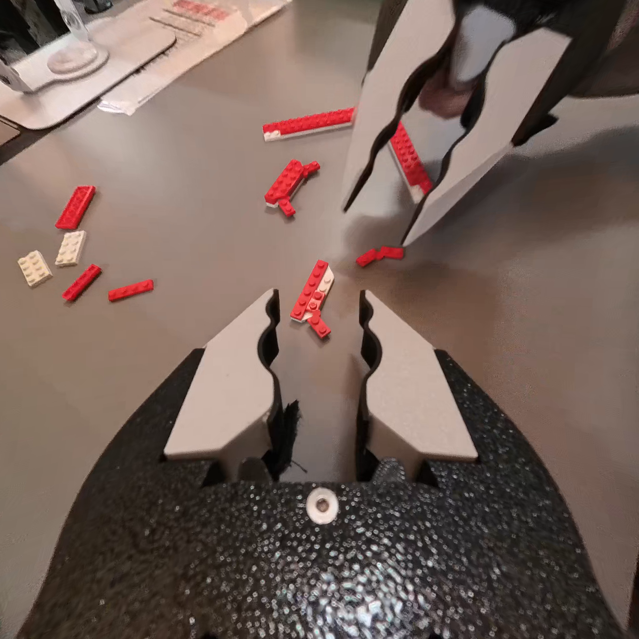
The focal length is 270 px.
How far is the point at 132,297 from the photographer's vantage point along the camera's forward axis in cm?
20.1

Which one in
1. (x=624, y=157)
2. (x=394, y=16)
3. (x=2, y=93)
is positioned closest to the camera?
(x=394, y=16)

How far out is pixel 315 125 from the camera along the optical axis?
0.257 metres

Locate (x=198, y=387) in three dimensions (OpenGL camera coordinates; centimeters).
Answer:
(-3.5, -2.0, -7.8)

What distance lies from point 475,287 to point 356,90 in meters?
0.255

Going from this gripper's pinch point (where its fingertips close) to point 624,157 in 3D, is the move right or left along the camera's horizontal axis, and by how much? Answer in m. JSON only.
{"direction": "right", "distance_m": 0.250}

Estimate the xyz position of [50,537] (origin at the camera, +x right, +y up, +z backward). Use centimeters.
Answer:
(-14.3, -11.6, -14.2)

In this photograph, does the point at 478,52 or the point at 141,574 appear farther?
the point at 478,52

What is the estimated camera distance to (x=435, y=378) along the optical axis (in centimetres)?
8.2

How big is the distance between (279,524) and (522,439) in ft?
0.196

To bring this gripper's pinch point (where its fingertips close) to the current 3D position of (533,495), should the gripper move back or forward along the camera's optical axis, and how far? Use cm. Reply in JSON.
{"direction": "back", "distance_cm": 9.7}

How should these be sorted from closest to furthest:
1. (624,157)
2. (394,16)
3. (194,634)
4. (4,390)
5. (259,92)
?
1. (194,634)
2. (394,16)
3. (4,390)
4. (624,157)
5. (259,92)

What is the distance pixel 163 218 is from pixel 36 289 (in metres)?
0.110

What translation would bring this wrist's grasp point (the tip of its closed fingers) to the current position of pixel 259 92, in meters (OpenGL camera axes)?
(-0.067, 0.238, -0.146)

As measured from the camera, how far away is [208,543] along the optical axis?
0.045m

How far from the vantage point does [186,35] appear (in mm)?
362

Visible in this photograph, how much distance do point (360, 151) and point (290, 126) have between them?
155 millimetres

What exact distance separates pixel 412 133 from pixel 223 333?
0.873 feet

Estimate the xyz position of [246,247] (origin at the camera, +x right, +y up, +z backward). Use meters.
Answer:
(-0.058, 0.057, -0.213)

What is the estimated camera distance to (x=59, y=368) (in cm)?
18.2

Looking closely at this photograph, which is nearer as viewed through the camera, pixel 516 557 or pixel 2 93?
pixel 516 557

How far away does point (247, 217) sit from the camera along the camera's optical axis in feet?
0.739

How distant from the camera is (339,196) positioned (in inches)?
8.94

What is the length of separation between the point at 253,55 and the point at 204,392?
1.421 feet

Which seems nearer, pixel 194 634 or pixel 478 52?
pixel 194 634

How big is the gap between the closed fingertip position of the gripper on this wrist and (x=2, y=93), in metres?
0.502

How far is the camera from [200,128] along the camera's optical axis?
0.916 ft
